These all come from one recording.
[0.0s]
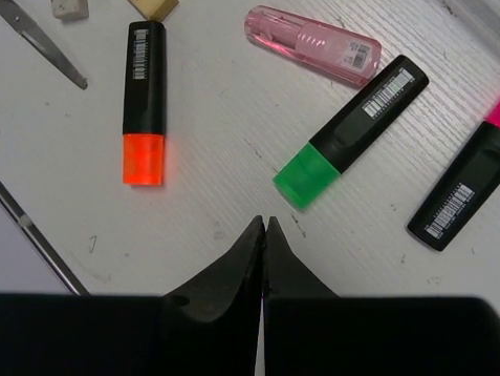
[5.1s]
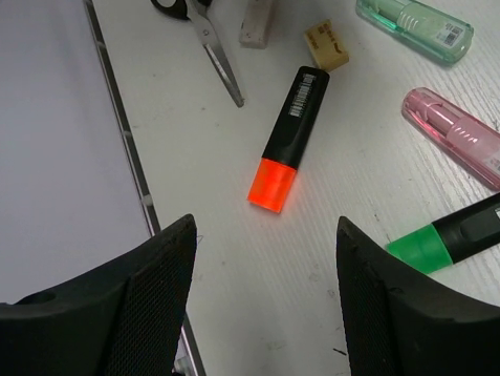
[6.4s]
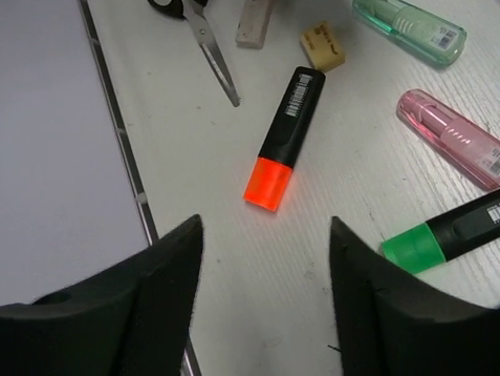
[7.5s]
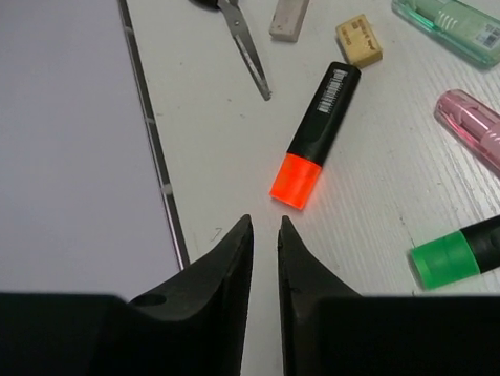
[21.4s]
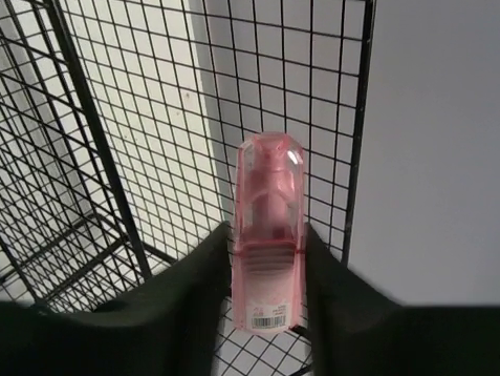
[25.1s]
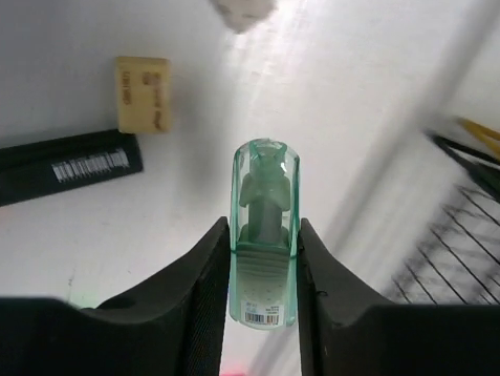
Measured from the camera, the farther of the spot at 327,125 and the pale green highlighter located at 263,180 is the spot at 327,125.
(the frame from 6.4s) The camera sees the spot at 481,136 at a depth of 9.5 inches.
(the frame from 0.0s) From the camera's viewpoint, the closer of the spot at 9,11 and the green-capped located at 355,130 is the green-capped located at 355,130.
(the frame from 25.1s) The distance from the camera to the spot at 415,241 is 10.9 inches.
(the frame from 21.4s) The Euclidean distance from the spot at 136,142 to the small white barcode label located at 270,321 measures 10.7 inches.
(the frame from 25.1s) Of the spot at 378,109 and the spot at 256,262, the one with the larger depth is the spot at 378,109.
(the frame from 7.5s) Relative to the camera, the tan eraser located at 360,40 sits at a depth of 10.9 inches.
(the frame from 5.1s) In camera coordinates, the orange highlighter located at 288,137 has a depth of 11.2 inches.
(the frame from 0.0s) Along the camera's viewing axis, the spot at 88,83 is 11.5 inches out.
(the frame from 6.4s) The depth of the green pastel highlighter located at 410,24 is 10.6 inches.
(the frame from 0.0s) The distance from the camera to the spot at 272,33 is 9.6 inches.
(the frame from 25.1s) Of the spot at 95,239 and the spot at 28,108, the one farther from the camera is the spot at 95,239.
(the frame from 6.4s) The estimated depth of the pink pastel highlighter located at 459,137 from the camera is 9.7 inches.
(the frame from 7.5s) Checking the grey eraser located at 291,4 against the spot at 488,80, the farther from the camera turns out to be the grey eraser located at 291,4.
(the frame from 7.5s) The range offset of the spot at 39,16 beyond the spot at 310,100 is 5.3 inches.
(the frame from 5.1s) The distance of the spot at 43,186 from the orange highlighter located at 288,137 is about 9.3 inches.
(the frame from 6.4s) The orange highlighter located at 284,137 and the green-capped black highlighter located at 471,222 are 5.2 inches apart.
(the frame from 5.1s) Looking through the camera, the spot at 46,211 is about 14.8 inches away.
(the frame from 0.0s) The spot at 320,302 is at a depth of 1.3 inches.
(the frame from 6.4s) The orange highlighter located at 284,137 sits 11.3 inches from the camera.
